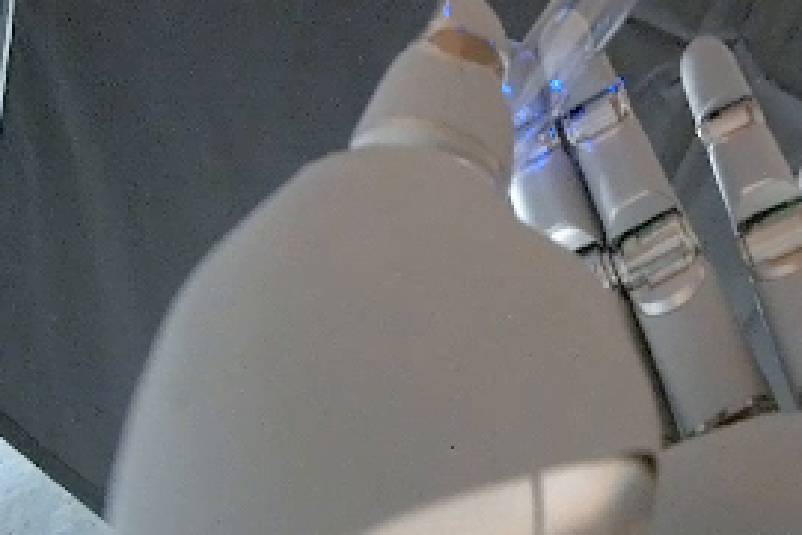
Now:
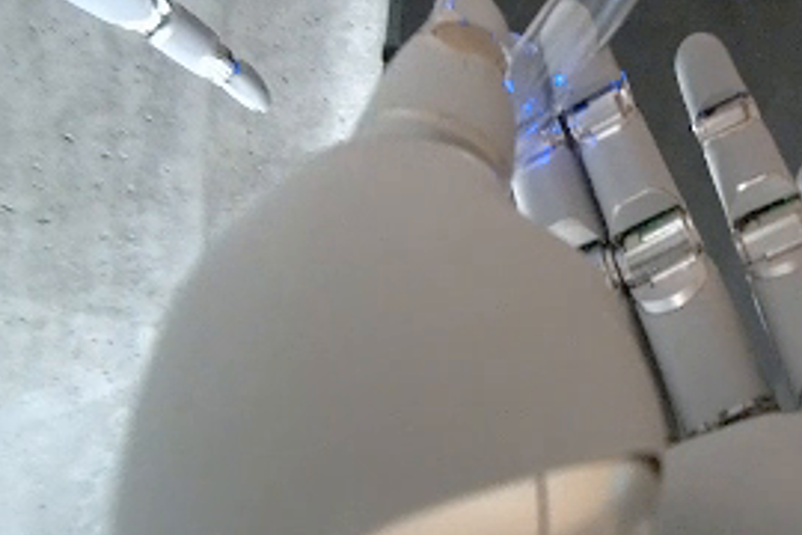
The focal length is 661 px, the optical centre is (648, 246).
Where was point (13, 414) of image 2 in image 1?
out of view
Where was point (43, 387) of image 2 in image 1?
out of view
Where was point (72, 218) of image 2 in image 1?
out of view
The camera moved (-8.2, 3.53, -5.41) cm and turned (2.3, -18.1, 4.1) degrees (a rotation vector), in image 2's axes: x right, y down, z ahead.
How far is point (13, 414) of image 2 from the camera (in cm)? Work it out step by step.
In image 1: out of view, so can't triangulate
Depth ≈ 78.7 cm
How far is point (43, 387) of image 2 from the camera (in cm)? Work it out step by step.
In image 1: out of view, so can't triangulate
Depth ≈ 80.6 cm
